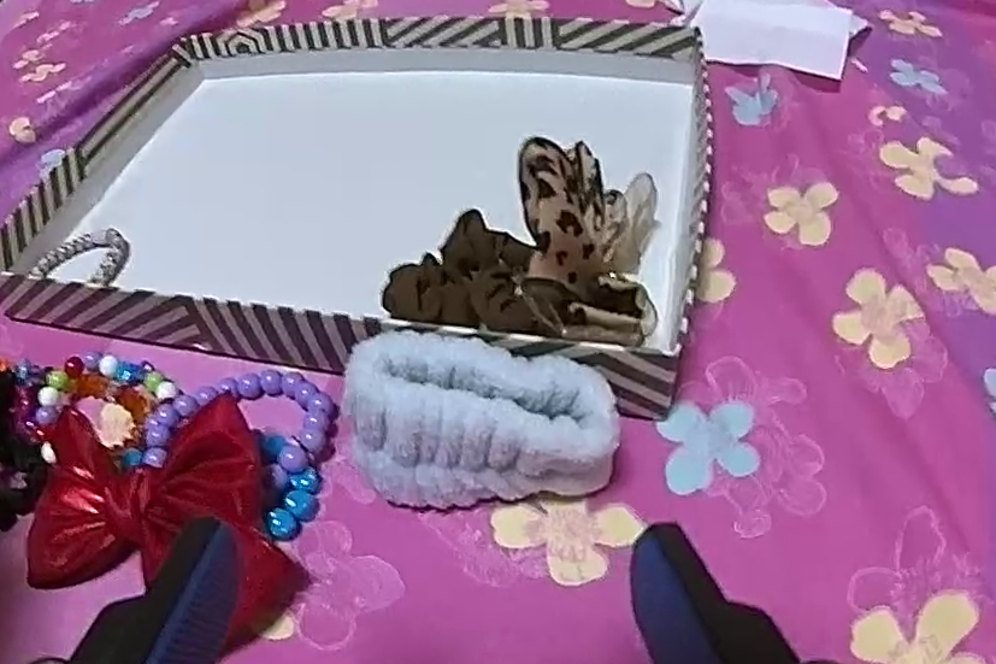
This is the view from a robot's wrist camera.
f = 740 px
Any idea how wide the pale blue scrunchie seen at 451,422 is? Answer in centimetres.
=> 5.0
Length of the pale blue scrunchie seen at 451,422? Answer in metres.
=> 0.081
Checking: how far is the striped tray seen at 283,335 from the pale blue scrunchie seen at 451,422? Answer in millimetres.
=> 89
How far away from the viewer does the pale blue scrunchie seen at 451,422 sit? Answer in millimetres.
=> 208
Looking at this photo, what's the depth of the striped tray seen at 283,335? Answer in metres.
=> 0.270
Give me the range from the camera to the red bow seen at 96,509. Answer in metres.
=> 0.234
